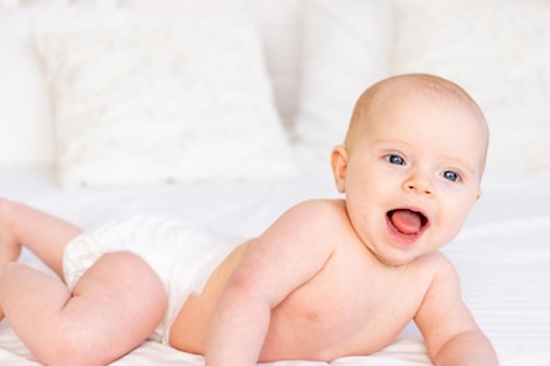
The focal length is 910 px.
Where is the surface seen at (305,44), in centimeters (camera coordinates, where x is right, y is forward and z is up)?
(7, 214, 33)

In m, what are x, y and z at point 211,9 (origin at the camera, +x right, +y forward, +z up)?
(-0.17, 2.40, 0.46)

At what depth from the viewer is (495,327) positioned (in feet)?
3.32

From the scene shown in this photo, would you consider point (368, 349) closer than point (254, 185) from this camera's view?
Yes

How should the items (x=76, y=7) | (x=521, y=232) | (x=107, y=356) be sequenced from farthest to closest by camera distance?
(x=76, y=7) > (x=521, y=232) > (x=107, y=356)

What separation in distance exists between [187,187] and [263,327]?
0.91 m

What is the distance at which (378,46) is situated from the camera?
206cm

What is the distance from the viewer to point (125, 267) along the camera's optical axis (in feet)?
3.31

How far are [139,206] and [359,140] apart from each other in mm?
729

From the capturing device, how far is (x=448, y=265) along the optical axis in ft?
3.20

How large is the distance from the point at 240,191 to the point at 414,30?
23.2 inches

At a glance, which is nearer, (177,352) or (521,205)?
(177,352)

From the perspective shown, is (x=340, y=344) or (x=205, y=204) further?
(x=205, y=204)

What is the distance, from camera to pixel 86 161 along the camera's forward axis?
5.70 ft

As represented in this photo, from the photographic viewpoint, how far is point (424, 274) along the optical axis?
37.7 inches

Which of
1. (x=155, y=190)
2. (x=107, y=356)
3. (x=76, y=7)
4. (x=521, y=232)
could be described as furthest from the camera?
(x=76, y=7)

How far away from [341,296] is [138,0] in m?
1.66

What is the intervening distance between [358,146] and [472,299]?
0.32 metres

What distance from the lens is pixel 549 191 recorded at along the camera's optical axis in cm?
170

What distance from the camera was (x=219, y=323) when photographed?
84 cm

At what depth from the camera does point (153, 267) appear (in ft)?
3.37

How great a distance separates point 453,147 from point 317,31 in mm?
1289

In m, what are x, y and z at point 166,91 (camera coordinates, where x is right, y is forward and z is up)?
(-0.22, 1.84, 0.18)
